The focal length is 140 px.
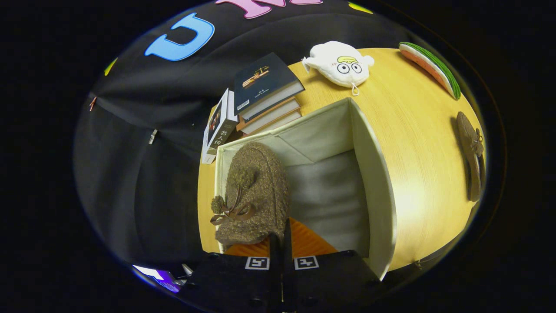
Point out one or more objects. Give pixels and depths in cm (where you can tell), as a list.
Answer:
- brown fuzzy shoe (256, 187)
- cream fabric storage box (374, 174)
- white plush toy (341, 65): 24.1 cm
- watermelon-slice toy (431, 67)
- wooden table (417, 121)

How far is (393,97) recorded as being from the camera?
0.796ft

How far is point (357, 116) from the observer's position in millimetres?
119

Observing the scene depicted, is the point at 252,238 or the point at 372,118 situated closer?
the point at 252,238

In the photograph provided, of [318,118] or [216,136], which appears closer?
[318,118]

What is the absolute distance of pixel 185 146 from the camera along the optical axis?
88.0 centimetres

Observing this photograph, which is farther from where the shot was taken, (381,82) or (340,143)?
(381,82)

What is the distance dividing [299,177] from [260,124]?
17.9 centimetres

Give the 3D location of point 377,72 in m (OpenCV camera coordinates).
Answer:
(0.301, -0.323, 0.278)

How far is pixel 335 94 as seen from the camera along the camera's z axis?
336mm

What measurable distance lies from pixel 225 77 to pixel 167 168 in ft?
2.476

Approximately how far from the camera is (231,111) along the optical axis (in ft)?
1.136

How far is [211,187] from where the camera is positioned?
0.493 metres

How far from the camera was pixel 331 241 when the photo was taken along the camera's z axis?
9.00 inches

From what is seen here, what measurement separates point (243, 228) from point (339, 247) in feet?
0.733

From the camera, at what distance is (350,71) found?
0.240 m

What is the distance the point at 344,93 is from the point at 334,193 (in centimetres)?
30.1

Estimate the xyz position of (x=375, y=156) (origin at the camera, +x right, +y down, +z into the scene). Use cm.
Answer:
(8.3, -0.5, 10.6)
